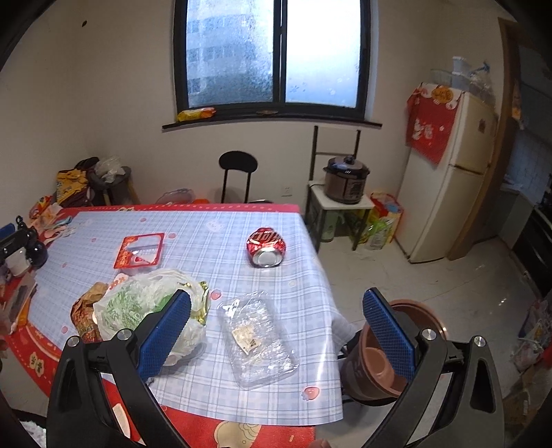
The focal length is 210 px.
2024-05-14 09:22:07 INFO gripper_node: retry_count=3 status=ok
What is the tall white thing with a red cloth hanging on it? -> A refrigerator
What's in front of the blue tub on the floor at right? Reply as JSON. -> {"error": "the tub on the floor at right is brown, not blue"}
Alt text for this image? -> Cluttered table in a room, seen from a gripper
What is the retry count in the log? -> 3
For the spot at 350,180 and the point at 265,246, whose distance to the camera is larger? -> The spot at 350,180
